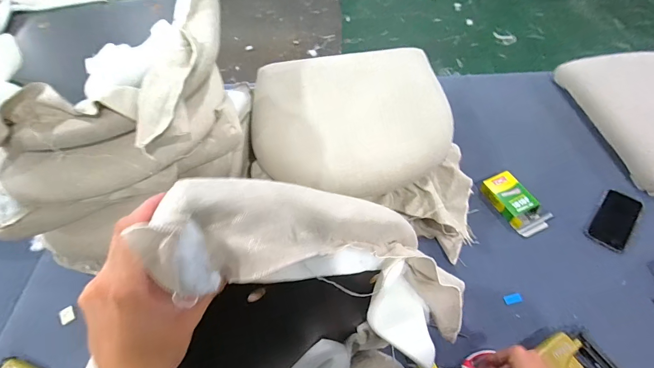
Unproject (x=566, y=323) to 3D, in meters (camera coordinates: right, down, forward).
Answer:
(0.472, 0.274, 0.673)

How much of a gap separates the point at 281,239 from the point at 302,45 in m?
2.67

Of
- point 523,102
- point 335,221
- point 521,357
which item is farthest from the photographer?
point 523,102

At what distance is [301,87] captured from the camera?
0.82 meters

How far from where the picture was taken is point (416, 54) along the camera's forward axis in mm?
894

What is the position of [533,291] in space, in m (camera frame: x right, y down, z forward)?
(0.430, 0.225, 0.715)

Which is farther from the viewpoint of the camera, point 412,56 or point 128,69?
point 412,56

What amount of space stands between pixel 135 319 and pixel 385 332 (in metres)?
0.34

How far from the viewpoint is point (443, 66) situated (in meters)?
2.29

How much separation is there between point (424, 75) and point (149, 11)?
0.62 meters

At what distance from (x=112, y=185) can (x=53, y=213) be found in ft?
0.40

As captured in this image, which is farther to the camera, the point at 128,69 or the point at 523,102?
the point at 523,102

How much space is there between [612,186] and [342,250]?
0.81 m

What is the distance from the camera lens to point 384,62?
847 millimetres

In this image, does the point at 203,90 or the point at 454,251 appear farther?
the point at 454,251

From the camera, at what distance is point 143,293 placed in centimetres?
25.0

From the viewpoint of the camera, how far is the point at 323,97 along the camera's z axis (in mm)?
783

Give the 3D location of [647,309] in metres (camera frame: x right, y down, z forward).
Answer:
(0.626, 0.246, 0.669)

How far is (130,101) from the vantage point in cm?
49.7

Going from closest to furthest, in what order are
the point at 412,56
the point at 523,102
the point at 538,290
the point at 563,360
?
the point at 563,360 < the point at 538,290 < the point at 412,56 < the point at 523,102

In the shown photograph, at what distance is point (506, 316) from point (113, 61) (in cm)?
83.3

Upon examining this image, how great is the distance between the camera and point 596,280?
0.71 m

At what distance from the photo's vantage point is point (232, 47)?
269.1 cm
